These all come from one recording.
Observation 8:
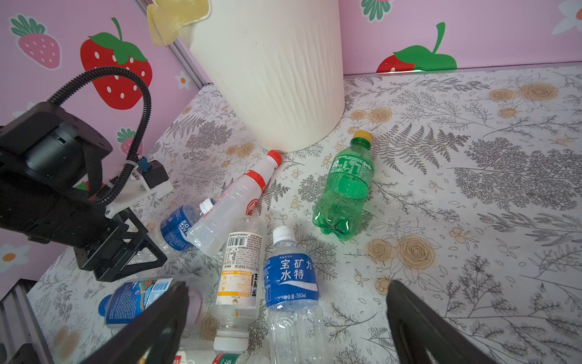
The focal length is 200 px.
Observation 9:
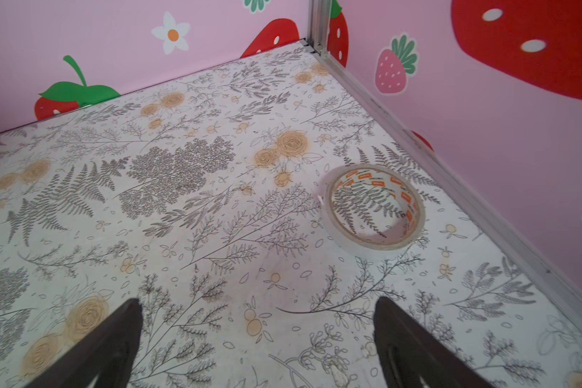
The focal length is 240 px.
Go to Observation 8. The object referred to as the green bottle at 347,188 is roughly 6 inches long.
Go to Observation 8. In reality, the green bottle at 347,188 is 2 inches wide.
